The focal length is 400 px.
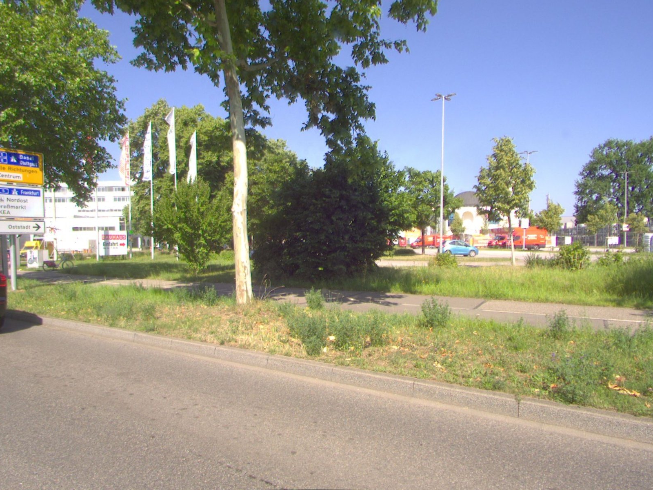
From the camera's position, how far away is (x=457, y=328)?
747 centimetres

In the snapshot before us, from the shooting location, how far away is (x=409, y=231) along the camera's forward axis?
53.7ft

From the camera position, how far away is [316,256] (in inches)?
617

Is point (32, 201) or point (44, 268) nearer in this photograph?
point (32, 201)

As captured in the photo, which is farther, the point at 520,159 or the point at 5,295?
the point at 520,159

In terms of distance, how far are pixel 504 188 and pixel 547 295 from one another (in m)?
9.11

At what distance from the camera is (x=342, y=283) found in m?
14.6

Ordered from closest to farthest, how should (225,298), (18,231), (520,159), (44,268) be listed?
(225,298) < (18,231) < (520,159) < (44,268)

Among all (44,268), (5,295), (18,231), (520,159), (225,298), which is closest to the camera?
(5,295)

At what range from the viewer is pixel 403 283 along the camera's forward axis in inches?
538

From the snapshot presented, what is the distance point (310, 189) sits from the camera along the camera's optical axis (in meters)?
14.8

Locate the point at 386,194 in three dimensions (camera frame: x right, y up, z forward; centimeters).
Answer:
(232, 190, 1577)

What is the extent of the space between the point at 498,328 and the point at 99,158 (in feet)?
51.4

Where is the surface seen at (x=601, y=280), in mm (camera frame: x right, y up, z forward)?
(7610, -942, 11364)

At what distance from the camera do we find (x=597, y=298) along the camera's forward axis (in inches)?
418

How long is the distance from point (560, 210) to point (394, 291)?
4189cm

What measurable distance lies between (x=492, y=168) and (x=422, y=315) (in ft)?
46.5

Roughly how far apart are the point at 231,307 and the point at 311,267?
22.3 ft

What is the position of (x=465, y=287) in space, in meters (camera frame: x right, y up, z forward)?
(4.25, -1.25, 12.47)

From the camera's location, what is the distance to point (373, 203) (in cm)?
1536

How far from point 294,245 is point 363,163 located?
21.5ft

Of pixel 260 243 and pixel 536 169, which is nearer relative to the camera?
pixel 260 243

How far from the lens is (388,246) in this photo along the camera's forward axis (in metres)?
14.9
